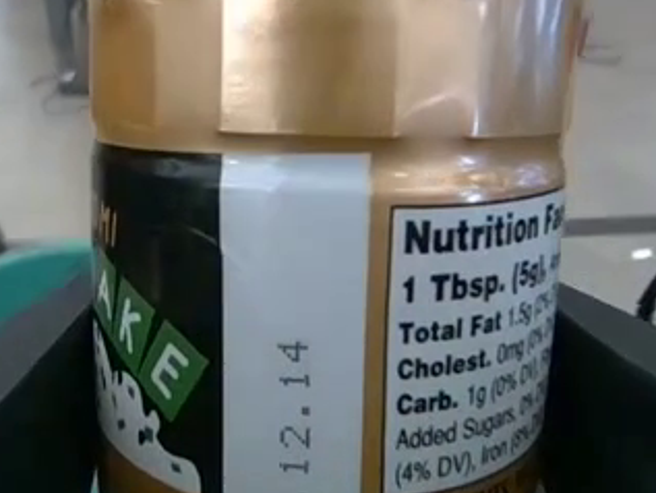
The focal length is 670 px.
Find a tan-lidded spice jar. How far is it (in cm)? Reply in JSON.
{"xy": [323, 201], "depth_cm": 6.4}
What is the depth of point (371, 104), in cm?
6.4
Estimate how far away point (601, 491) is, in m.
0.073
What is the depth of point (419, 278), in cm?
6.5
